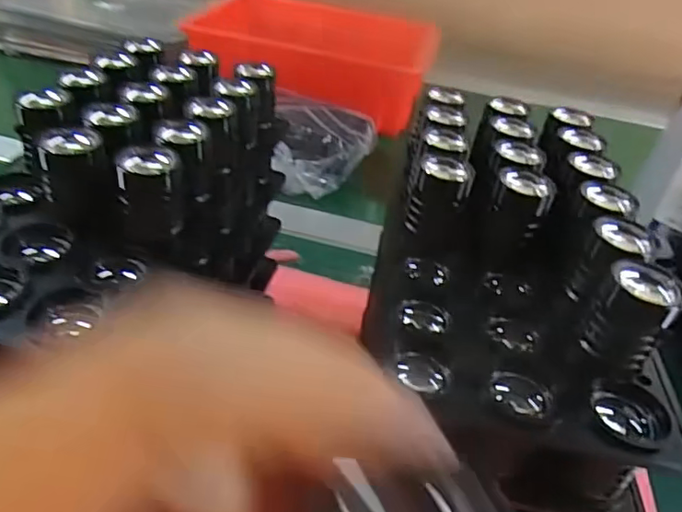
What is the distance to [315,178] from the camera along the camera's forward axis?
51.6 centimetres

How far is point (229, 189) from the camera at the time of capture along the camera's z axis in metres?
0.27

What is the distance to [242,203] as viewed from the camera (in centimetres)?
28.9

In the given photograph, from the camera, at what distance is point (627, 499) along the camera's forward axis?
0.625 ft

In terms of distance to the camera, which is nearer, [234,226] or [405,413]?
[405,413]

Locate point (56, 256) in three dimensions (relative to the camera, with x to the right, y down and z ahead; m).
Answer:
(-0.104, 0.000, 0.199)

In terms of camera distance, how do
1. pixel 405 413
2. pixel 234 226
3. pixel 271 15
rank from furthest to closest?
1. pixel 271 15
2. pixel 234 226
3. pixel 405 413

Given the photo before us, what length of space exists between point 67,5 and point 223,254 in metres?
0.87

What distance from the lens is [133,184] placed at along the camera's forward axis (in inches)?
7.82

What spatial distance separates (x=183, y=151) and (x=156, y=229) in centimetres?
3.2

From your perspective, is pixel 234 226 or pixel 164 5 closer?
pixel 234 226

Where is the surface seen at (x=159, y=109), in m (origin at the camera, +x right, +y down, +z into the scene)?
(-0.083, -0.067, 0.250)

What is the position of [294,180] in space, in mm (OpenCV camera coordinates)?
(-44, -71, 520)

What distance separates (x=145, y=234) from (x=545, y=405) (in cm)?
15.1

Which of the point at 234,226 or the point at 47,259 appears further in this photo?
the point at 234,226

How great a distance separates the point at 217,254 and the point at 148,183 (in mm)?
78

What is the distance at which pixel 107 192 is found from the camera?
0.661 feet

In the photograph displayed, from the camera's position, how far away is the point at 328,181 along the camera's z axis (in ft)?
1.70

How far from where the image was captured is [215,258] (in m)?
0.27

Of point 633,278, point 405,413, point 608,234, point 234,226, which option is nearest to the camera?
point 405,413

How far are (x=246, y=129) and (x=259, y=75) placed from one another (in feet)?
0.10

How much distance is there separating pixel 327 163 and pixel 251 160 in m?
0.23

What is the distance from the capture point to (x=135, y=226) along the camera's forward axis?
205 mm
